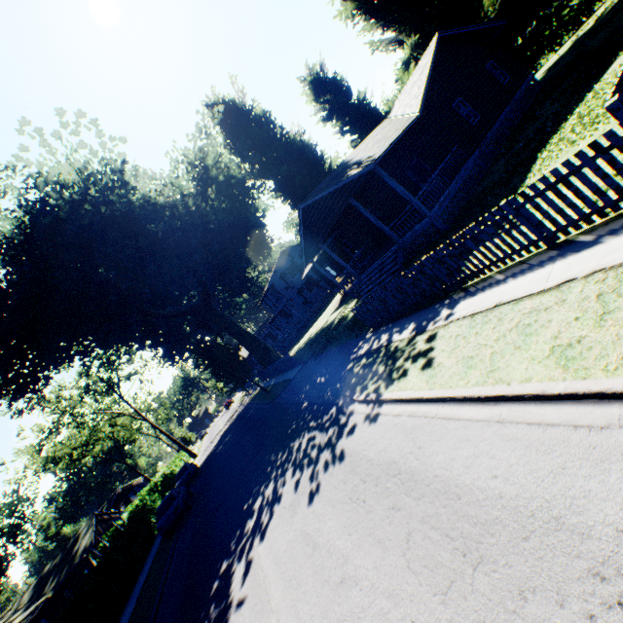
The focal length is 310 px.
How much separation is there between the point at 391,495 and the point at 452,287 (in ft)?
19.8

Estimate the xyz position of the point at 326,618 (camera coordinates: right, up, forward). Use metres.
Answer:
(0.21, -4.25, 4.31)

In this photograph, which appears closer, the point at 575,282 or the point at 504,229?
the point at 575,282

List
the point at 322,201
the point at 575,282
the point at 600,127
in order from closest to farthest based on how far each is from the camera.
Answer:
1. the point at 575,282
2. the point at 600,127
3. the point at 322,201

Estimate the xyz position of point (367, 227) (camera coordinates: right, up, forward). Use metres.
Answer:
(4.34, 6.53, 24.16)

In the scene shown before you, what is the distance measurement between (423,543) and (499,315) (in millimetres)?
3946

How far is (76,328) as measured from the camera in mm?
26750

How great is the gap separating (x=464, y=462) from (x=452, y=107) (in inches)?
738

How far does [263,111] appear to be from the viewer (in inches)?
1114

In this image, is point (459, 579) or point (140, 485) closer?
point (459, 579)

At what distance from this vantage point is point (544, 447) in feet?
11.3

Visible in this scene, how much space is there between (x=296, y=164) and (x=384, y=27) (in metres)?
11.8

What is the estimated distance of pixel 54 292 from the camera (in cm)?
2625

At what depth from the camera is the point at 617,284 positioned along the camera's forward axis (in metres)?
3.99

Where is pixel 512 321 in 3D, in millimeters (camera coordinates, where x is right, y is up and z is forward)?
(3411, -173, 5285)

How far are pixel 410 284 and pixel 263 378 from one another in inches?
1299

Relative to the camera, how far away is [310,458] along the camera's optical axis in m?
8.91

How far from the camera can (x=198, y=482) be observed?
26141mm

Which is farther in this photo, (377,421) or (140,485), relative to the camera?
(140,485)

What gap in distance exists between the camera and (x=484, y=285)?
7.10 meters

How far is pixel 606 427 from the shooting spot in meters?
3.06

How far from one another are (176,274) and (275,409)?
1442 centimetres

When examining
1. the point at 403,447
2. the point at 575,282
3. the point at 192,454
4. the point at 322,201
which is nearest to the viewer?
the point at 575,282
